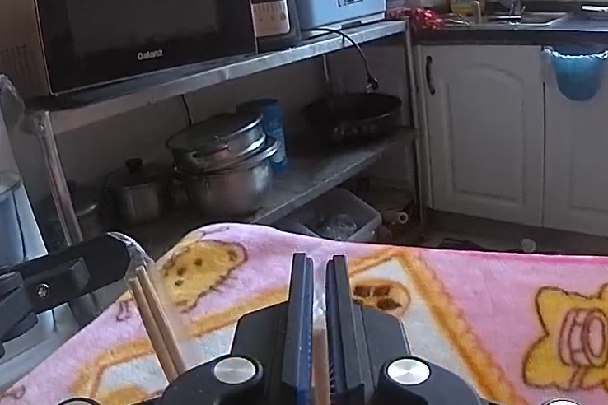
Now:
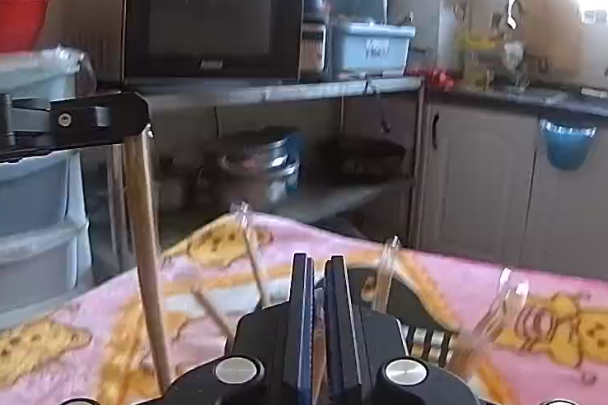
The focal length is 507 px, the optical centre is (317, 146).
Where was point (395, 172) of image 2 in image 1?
[392, 128]
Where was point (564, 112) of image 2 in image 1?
[569, 34]
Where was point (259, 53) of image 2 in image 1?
[206, 29]
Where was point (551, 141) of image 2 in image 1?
[560, 70]
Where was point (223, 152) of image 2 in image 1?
[191, 147]
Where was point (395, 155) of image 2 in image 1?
[389, 111]
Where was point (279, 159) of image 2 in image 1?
[256, 142]
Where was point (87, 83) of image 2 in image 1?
[14, 107]
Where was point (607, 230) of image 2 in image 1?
out of view
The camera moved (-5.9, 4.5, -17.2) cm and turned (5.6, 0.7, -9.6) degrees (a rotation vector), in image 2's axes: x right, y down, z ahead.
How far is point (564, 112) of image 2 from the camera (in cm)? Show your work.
Match in image 1: (569, 34)
Lens distortion: too large to triangulate
Estimated depth ≈ 147.3 cm
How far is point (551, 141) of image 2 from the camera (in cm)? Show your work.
Match in image 1: (560, 70)
Lens distortion: too large to triangulate
Estimated depth ≈ 144.6 cm
